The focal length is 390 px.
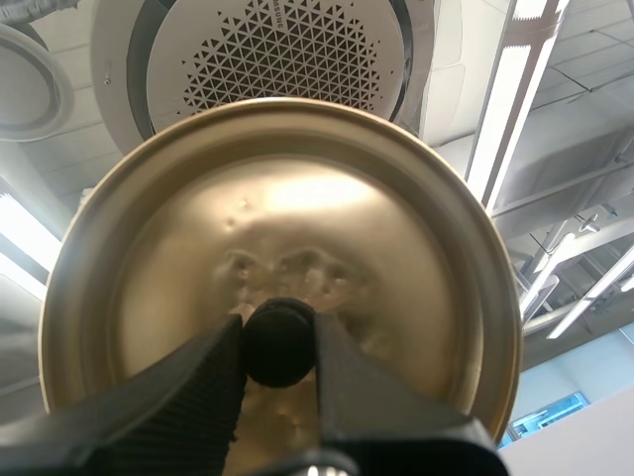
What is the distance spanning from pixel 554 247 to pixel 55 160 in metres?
4.445

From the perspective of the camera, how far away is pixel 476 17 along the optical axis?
2045 mm

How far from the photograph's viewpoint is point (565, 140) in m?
2.895

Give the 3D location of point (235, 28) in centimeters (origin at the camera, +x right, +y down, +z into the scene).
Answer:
(-25.0, -58.6, 107.4)

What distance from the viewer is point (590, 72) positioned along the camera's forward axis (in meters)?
3.146

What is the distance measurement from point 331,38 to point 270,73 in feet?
0.715

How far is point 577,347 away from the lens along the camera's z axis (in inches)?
199.62

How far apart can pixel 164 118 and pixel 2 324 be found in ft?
8.012

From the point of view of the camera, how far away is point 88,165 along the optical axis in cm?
247.5

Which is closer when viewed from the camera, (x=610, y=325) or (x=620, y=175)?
(x=620, y=175)

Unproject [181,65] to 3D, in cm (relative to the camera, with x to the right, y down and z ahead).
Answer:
(-41.3, -49.6, 111.0)

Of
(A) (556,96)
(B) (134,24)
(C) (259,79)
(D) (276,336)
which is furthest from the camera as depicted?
(A) (556,96)

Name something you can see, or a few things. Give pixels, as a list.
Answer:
- golden lid (297, 247)

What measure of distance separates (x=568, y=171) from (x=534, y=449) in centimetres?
330.9

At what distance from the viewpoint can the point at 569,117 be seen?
3.022 meters

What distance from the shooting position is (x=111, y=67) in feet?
3.694

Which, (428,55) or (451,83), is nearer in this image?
(428,55)

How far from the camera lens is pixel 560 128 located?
296.7 centimetres
